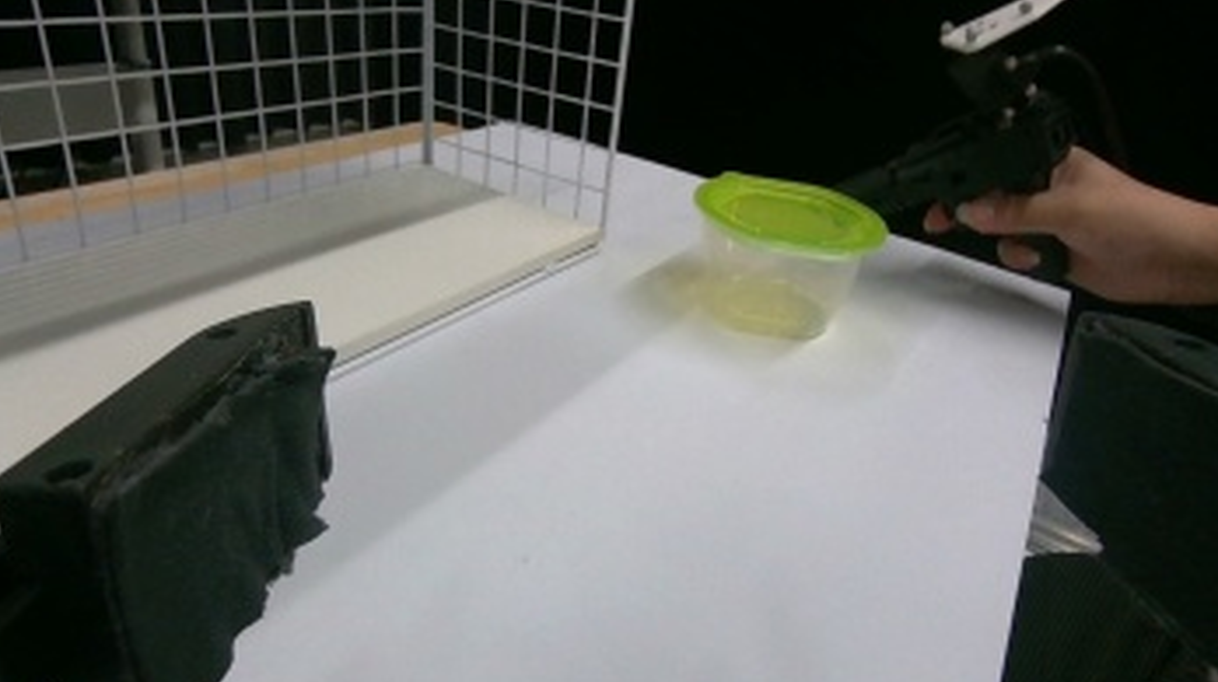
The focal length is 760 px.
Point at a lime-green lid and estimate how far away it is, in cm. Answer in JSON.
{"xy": [792, 215], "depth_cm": 44.1}
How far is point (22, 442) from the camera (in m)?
0.248
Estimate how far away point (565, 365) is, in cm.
36.1
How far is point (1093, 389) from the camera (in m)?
0.087
